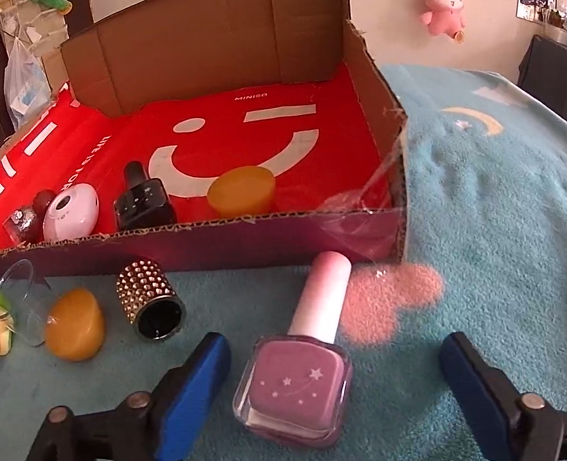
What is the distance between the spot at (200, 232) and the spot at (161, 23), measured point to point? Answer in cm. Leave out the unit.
29.9
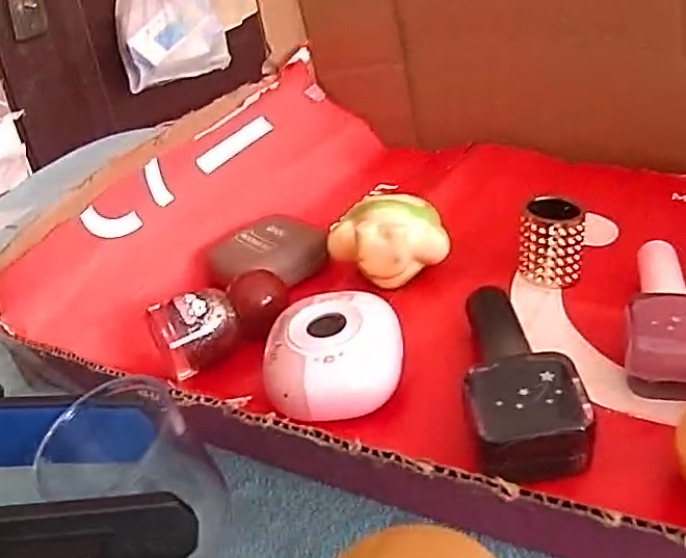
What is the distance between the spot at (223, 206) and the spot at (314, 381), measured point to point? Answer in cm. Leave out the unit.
16.9
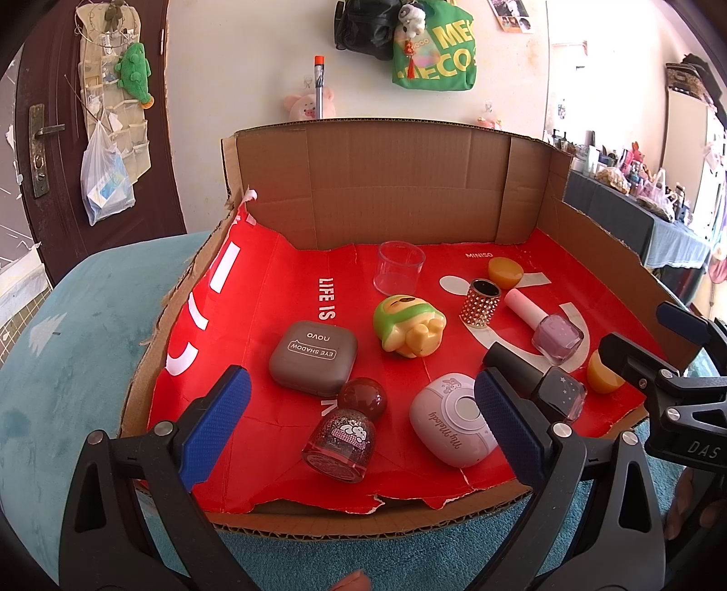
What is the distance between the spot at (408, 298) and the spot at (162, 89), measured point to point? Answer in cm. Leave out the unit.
135.5
